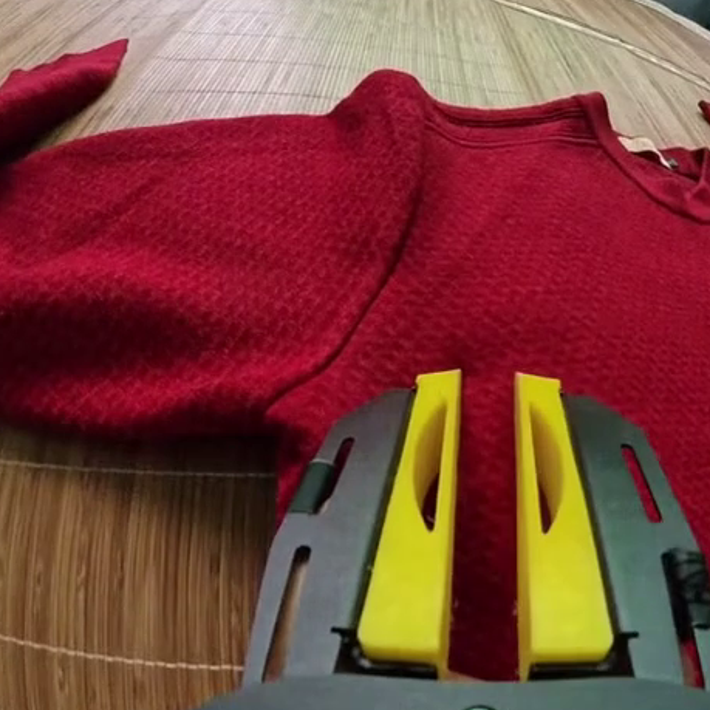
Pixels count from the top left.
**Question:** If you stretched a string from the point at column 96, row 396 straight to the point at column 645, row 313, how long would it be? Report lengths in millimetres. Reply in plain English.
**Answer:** Straight-line distance, the point at column 96, row 396 to the point at column 645, row 313: 267 millimetres.

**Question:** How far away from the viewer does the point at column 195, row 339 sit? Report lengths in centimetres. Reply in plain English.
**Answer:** The depth of the point at column 195, row 339 is 17.3 centimetres.

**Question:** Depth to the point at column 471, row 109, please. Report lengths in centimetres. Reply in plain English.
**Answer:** The depth of the point at column 471, row 109 is 28.6 centimetres.

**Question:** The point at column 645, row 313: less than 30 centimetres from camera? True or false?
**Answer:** True.

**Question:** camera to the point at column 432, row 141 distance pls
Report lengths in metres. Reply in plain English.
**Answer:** In this image, the depth of the point at column 432, row 141 is roughly 0.247 metres.

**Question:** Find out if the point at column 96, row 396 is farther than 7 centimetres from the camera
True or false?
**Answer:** True.

